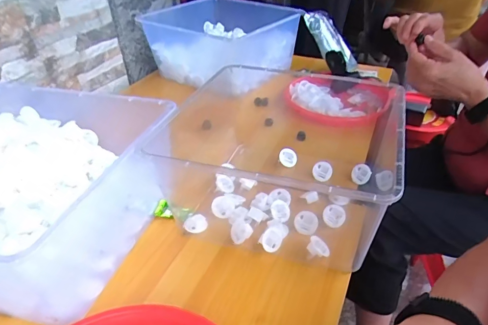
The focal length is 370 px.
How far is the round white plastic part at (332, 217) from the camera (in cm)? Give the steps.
Opposite edges: (334, 204), (334, 228)
Actual size ~ 3.4 cm
Size in the image = 228 - 204 = 24 px
Depth = focal length * actual size / size in the image = 370 * 3.4 / 24 = 52.4 cm
